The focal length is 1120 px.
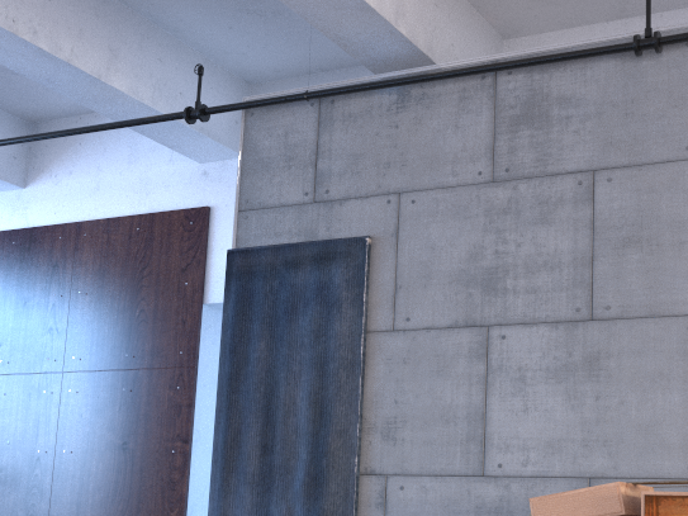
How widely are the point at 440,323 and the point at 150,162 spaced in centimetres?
334

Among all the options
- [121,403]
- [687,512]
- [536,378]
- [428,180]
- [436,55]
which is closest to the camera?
[687,512]

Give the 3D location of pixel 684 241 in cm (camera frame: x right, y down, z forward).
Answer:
(147, -7, 479)

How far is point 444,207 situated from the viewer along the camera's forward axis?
17.9ft

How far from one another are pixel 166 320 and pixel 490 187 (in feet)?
9.71

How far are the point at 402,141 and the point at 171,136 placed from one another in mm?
2080

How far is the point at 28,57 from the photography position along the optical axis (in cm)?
616

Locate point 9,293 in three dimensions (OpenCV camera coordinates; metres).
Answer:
(-2.42, 0.27, 8.32)

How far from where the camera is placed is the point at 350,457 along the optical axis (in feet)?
17.6

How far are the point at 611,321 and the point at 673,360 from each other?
332 mm

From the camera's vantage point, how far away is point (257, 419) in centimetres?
567

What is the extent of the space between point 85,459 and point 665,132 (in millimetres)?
4536

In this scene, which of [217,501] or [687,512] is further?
[217,501]

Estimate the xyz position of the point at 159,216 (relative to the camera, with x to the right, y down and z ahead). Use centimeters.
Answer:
(-125, -28, 775)

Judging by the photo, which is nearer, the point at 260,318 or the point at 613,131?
the point at 613,131

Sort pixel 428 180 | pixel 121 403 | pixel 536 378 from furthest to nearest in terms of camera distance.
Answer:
pixel 121 403
pixel 428 180
pixel 536 378

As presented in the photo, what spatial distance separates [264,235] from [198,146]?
1609mm

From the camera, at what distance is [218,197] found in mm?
7561

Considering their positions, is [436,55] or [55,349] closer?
[436,55]

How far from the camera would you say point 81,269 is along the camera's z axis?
8.00 m

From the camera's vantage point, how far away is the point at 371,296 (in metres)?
5.54

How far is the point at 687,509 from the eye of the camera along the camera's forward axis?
376 cm

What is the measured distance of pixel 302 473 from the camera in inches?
214
